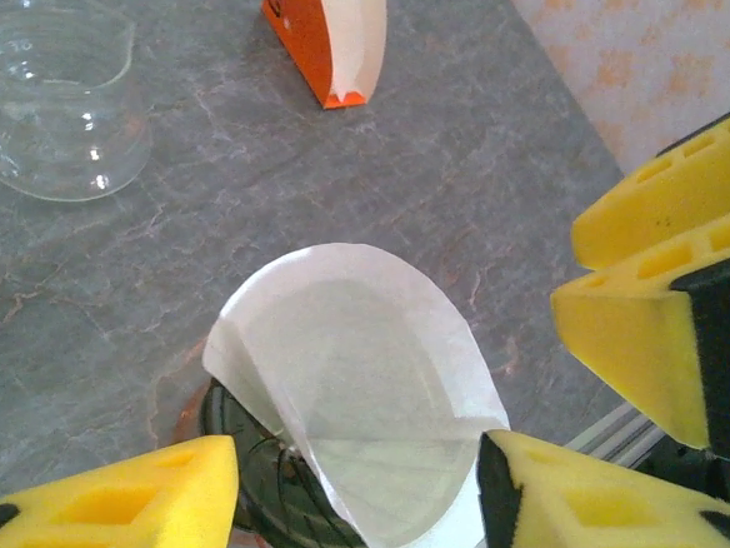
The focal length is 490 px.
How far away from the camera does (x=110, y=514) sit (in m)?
0.071

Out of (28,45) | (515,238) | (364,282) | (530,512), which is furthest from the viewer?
(515,238)

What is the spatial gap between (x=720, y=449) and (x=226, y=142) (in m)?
0.378

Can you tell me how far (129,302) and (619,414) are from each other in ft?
1.403

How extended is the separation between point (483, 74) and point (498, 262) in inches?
10.18

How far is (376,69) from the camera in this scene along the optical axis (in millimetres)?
445

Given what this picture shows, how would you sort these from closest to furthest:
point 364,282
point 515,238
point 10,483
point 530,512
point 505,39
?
1. point 530,512
2. point 364,282
3. point 10,483
4. point 515,238
5. point 505,39

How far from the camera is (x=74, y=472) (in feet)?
0.862

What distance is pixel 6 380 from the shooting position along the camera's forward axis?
26.6 centimetres

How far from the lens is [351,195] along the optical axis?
16.85 inches

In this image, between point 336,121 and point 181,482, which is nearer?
point 181,482

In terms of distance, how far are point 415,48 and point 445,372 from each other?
1.546 feet

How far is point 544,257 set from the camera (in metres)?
0.503

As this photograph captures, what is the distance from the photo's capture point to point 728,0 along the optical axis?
55.8 centimetres

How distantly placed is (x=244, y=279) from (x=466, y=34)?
17.90 inches

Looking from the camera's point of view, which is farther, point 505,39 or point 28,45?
point 505,39

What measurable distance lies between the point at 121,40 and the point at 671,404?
329 millimetres

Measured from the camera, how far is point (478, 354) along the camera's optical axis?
180 millimetres

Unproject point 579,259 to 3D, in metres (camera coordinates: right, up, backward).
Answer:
(0.069, 0.005, -0.159)

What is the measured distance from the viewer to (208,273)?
0.343 m

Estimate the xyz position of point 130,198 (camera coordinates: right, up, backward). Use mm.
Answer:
(-165, 53, -341)

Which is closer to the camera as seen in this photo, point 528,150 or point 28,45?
point 28,45

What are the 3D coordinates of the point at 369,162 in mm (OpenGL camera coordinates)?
(4, 103, -453)
